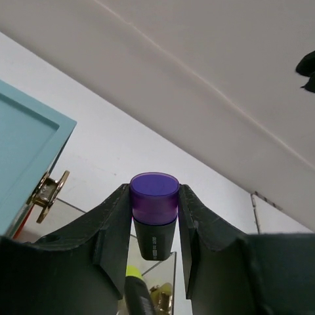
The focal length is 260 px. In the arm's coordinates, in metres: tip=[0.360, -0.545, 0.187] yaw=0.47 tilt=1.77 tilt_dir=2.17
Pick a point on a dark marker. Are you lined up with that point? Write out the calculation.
Dark marker: at (154, 197)
Spot straight below the gripper: (154, 189)
Offset right in the image ≈ -0.006 m
Offset up in the image ≈ -0.019 m
Image right, in the arm's axes = (cos(yaw), sin(yaw)) = (cos(0.47), sin(0.47)) = (0.892, 0.453)
Image up, in the arm's axes = (-sin(yaw), cos(yaw)) = (-0.453, 0.892)
Move = offset right × image right + offset up × image up = -0.006 × (0.892, 0.453) + (-0.019) × (-0.453, 0.892) = (0.003, -0.020) m
Goal = tip + move = (0.360, -0.545) + (0.003, -0.020) = (0.363, -0.565) m
Distance to move = √(0.003² + (-0.020)²) = 0.02022 m
Lined up (within 0.02 m)? 0.02022 ≥ 0.02, so no
